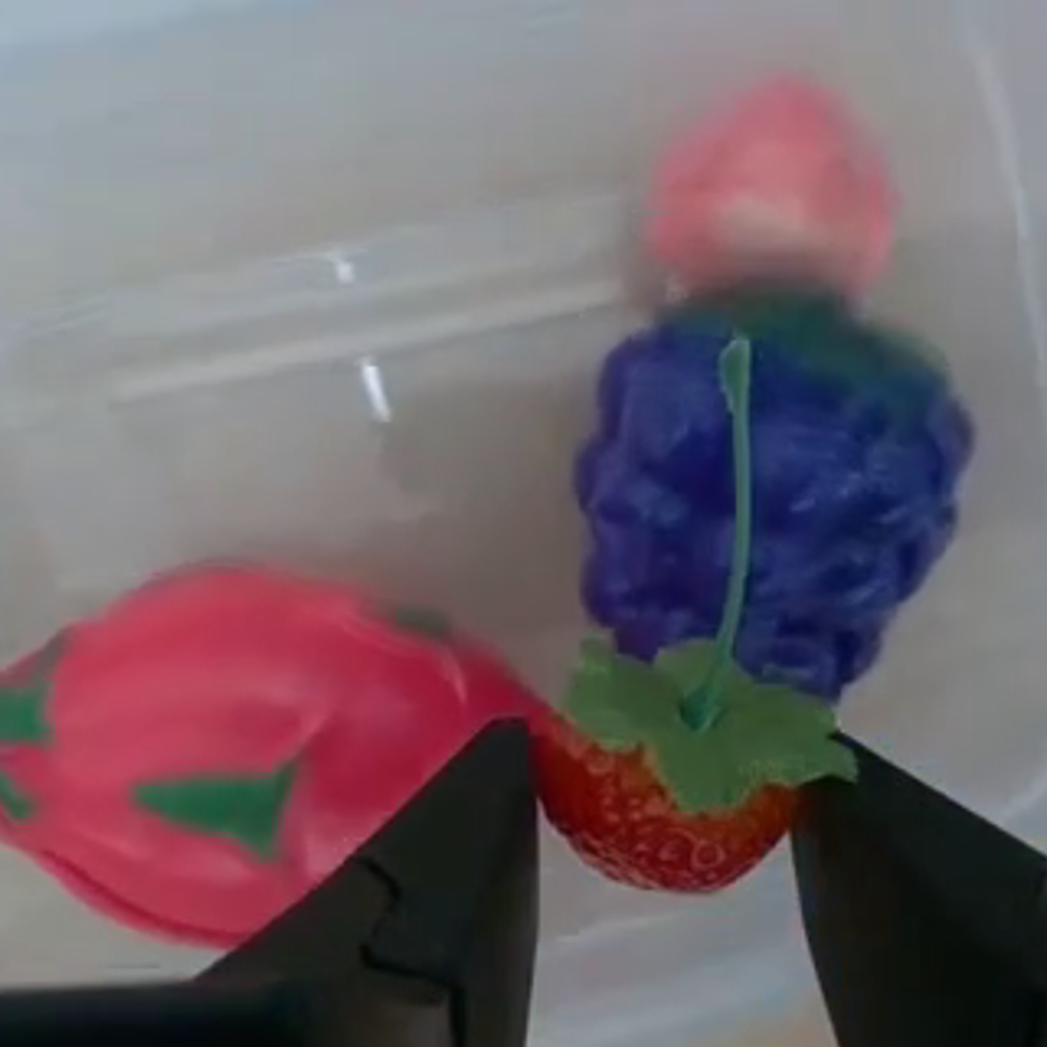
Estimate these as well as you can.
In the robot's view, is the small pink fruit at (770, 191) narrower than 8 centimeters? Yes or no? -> yes
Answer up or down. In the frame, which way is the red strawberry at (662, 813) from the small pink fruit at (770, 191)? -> down
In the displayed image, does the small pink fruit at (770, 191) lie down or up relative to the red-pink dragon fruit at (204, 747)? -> up
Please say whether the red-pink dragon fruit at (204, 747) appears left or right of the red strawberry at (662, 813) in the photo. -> left
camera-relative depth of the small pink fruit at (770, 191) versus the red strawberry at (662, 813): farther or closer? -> farther
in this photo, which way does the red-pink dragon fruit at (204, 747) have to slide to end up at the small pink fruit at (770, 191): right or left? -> right
